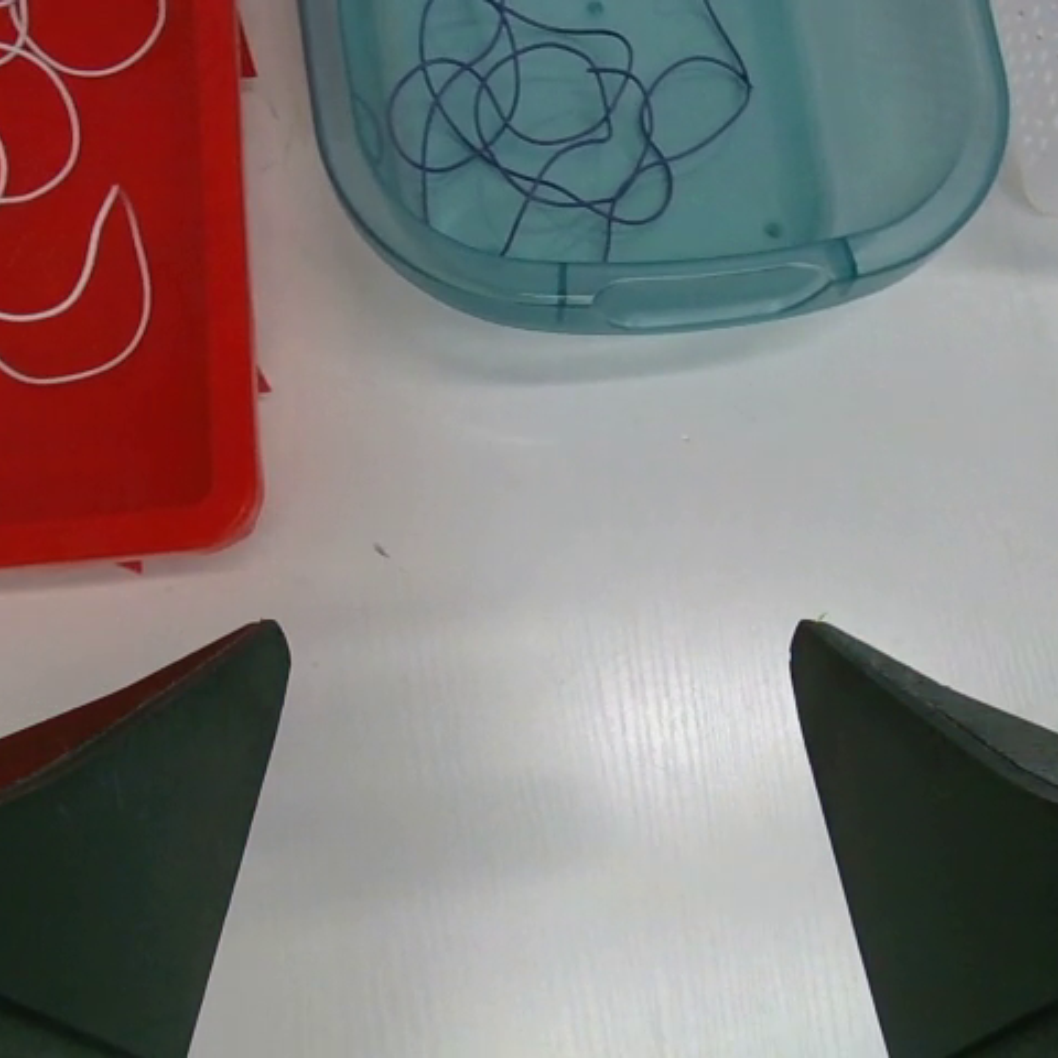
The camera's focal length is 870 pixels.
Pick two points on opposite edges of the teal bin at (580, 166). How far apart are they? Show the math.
Physical size ≈ 23.7 cm
Edge pixels: (327, 166), (997, 166)
Apparent size = 997 − 327 = 670 px
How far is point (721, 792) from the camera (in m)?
0.34
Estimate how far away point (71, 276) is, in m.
0.35
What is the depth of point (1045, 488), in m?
0.38
